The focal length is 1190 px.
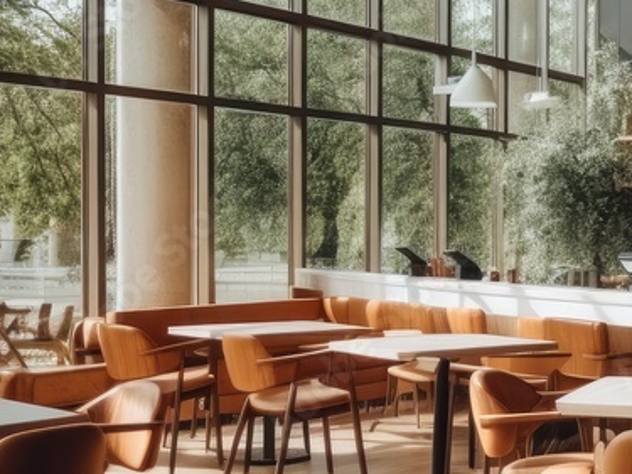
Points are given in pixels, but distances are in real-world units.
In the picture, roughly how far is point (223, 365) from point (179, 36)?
2.45m

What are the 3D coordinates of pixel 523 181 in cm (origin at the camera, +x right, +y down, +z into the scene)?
(200, -54, 1141)

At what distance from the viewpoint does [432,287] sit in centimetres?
878

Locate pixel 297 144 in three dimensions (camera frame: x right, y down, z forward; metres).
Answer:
(-0.14, -0.76, 9.99)

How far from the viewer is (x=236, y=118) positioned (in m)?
9.57

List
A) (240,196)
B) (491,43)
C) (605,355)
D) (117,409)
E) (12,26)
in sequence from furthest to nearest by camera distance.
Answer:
(491,43) → (240,196) → (12,26) → (605,355) → (117,409)

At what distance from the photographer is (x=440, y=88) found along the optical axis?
29.9 feet

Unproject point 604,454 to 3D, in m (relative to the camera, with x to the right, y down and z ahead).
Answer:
(0.81, 0.62, 3.29)

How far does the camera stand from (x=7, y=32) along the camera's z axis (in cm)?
805

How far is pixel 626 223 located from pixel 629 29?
8.63ft

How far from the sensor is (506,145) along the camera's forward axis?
1222cm

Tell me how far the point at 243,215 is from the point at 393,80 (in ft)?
7.19

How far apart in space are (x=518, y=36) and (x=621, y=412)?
8.94 metres

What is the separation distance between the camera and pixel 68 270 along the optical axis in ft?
27.8

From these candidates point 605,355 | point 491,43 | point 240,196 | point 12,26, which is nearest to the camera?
point 605,355

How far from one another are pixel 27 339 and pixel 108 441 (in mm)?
3702

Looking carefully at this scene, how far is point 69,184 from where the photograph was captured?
27.8 feet

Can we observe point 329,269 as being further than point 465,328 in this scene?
Yes

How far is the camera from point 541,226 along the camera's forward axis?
11.1m

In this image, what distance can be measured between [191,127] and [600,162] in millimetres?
4104

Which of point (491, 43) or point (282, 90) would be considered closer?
point (282, 90)

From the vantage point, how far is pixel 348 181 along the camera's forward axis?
10519 millimetres
